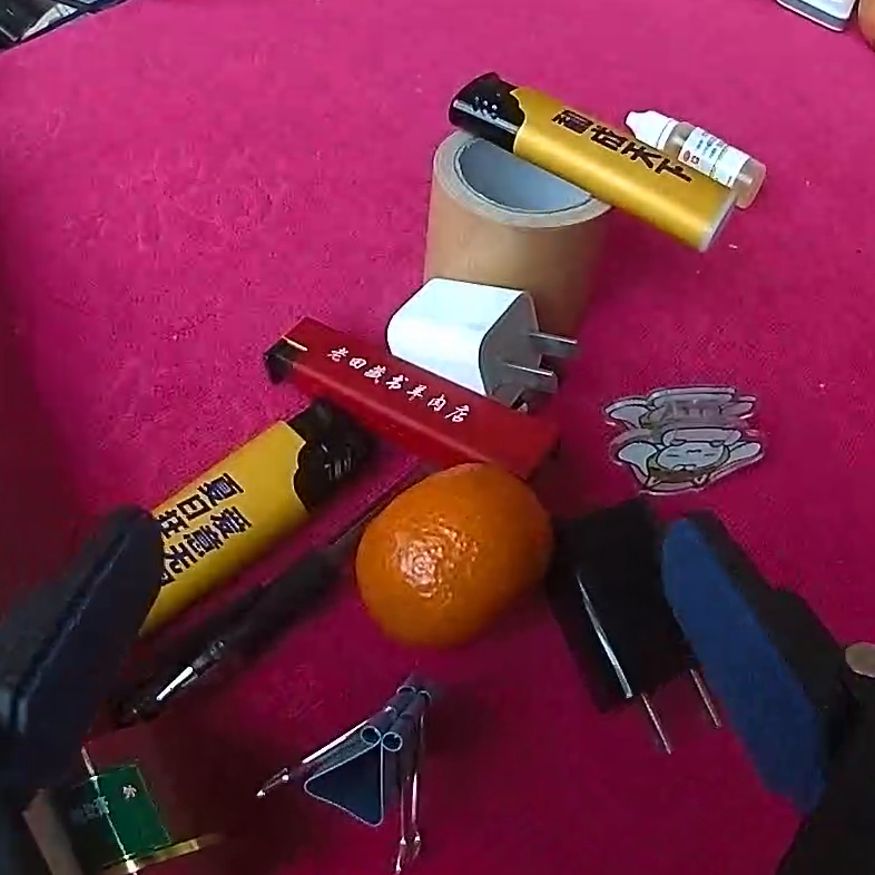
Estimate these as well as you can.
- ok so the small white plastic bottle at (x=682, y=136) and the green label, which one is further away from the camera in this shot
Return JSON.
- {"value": "small white plastic bottle"}
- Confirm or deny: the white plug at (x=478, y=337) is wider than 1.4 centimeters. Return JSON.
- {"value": true}
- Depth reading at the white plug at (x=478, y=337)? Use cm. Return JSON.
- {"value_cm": 15.8}
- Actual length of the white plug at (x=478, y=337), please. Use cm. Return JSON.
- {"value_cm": 3.7}
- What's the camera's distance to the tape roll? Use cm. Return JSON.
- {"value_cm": 16.4}
